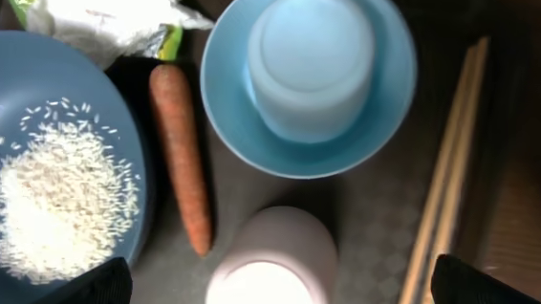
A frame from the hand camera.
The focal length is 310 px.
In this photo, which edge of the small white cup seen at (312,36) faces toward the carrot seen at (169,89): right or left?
left
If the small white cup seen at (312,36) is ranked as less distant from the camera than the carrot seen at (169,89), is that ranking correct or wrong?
correct
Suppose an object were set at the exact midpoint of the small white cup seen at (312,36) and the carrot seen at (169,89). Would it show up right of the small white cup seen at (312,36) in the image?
no
